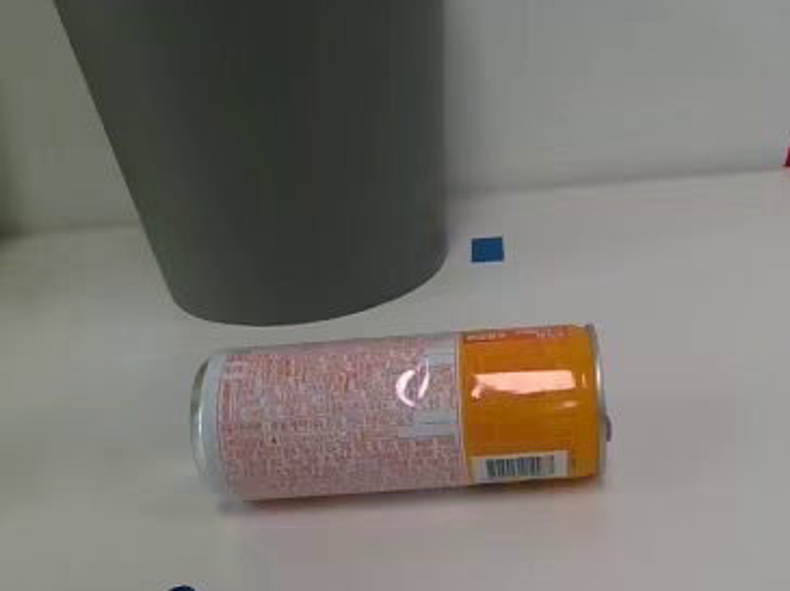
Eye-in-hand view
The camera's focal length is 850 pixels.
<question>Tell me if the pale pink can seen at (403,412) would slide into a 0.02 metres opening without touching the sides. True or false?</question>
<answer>false</answer>
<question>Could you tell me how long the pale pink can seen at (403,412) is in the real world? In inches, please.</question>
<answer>5.2 inches</answer>
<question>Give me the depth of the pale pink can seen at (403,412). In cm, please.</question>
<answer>27.0 centimetres</answer>
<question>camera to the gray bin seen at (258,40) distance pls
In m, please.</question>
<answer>0.349 metres</answer>
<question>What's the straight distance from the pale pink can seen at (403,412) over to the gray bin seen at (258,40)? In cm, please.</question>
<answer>18.2 centimetres</answer>
